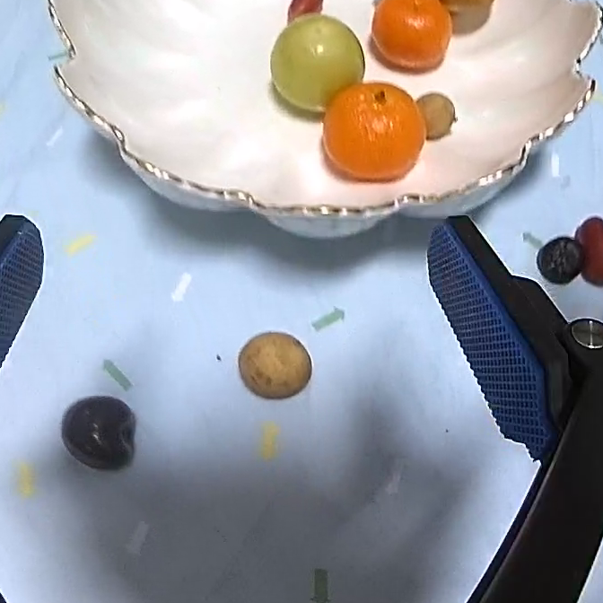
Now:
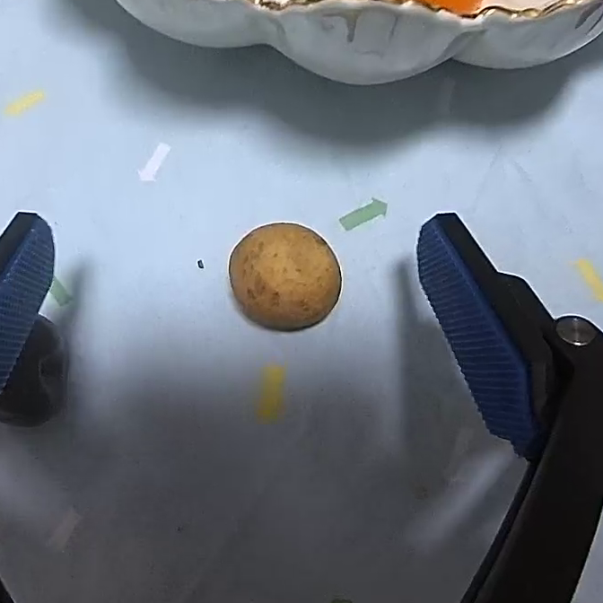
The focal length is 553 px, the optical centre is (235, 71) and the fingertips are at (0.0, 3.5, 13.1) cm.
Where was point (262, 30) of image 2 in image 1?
[249, 209]
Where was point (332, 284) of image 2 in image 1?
[305, 371]
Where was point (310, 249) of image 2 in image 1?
[290, 349]
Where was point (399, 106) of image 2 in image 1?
[355, 239]
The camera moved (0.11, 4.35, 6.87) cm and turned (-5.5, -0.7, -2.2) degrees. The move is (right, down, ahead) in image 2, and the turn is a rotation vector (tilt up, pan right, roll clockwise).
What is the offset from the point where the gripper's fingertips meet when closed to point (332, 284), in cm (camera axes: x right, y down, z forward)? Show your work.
Match in image 1: (305, 371)
Lens distortion: too large to triangulate
Depth: about 12.3 cm
Right of the camera: about 2.3 cm
Down from the camera: about 5.1 cm
From the fingertips = (right, down, depth) - fingertips = (2.3, 5.1, 12.3) - (0.0, 3.5, 13.1) = (2.3, 1.6, -0.8) cm
Between the fingers? maybe
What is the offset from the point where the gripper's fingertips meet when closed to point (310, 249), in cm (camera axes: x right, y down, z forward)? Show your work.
Match in image 1: (290, 349)
Lens distortion: too large to triangulate
Depth: about 12.5 cm
Right of the camera: about 1.8 cm
Down from the camera: about 4.2 cm
From the fingertips = (right, down, depth) - fingertips = (1.8, 4.2, 12.5) - (0.0, 3.5, 13.1) = (1.8, 0.7, -0.6) cm
Between the fingers? yes
